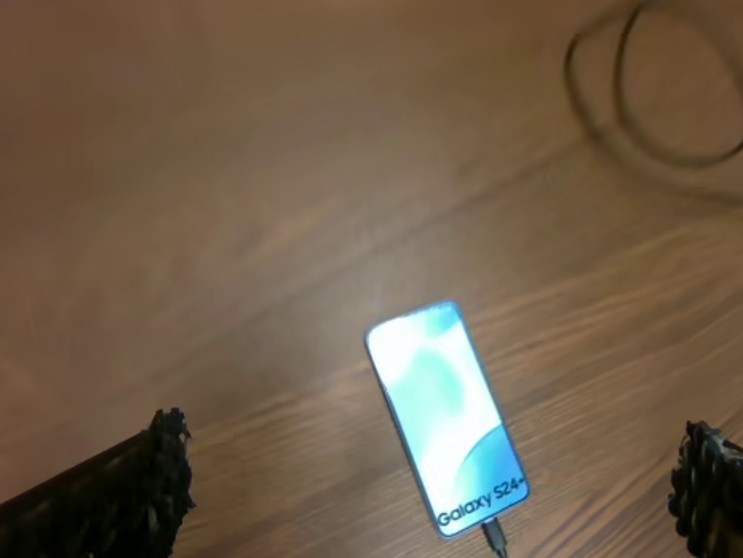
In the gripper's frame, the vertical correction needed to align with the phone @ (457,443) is 8 inches down.
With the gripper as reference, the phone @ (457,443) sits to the right.
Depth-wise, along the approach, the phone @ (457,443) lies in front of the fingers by 8 inches.
